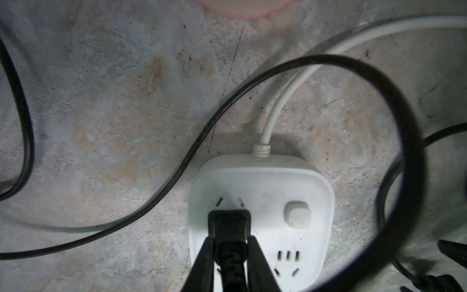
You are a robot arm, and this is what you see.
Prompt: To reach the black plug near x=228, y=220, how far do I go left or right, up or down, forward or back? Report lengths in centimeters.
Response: left 0.1 centimeters, up 0.9 centimeters and forward 0.7 centimeters

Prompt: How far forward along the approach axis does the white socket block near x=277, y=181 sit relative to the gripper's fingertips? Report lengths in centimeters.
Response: 1.9 centimeters

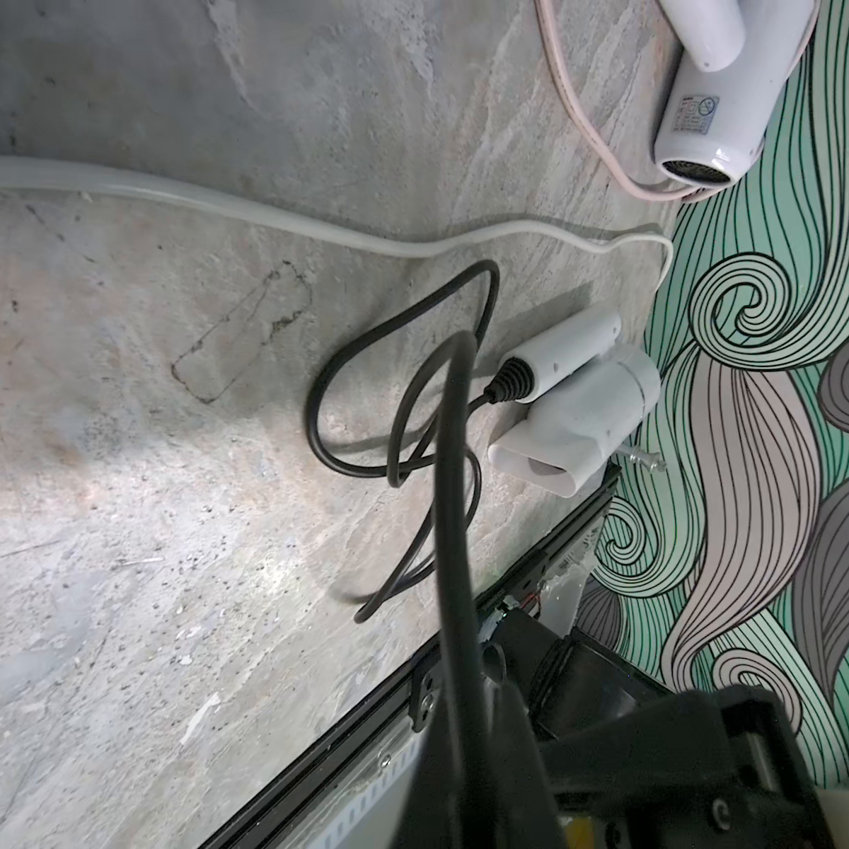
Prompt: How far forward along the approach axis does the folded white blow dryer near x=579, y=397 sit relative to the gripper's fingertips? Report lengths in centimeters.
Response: 24.6 centimeters

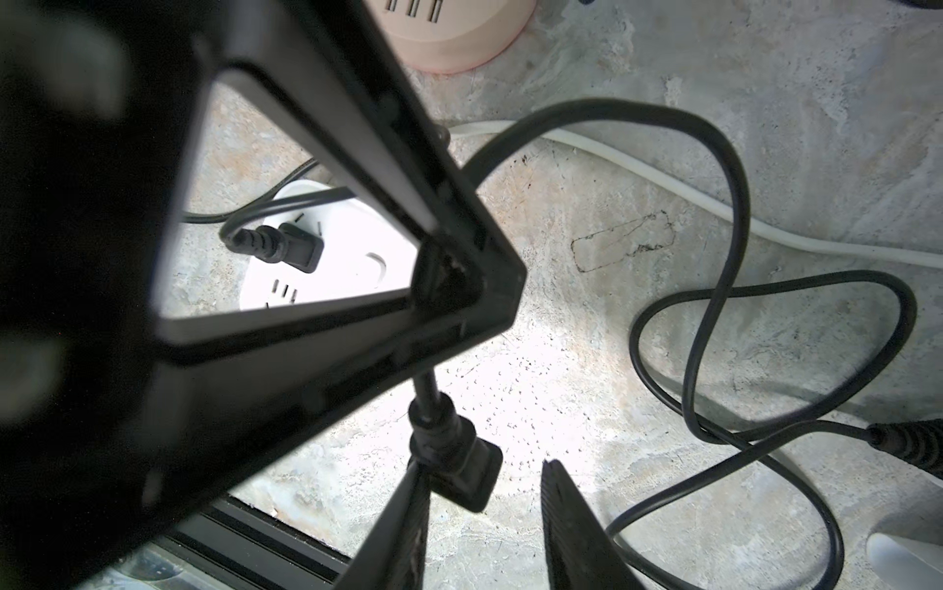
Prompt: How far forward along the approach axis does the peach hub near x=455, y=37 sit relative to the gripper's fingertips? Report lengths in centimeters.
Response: 14.0 centimeters

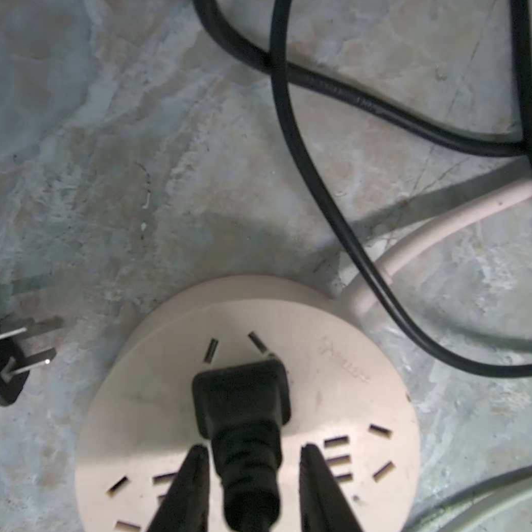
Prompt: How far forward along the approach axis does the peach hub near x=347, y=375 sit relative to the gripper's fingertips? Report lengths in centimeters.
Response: 1.6 centimeters

